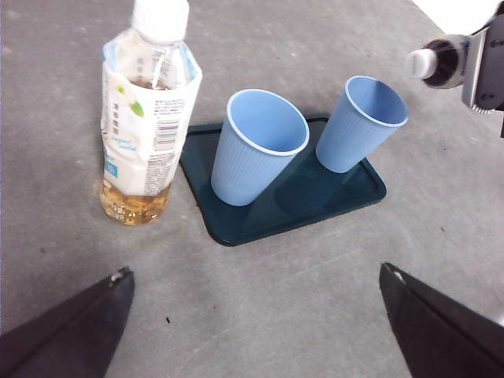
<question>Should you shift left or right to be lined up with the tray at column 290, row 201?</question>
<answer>right</answer>
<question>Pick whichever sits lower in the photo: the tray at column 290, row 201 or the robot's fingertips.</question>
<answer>the robot's fingertips</answer>
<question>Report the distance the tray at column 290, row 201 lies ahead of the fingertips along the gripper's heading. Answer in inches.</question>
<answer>around 12 inches</answer>
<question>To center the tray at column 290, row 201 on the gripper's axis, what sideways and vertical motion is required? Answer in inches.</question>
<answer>right 2 inches, then down 4 inches</answer>
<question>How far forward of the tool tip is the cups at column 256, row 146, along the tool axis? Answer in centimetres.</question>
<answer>around 20 centimetres</answer>
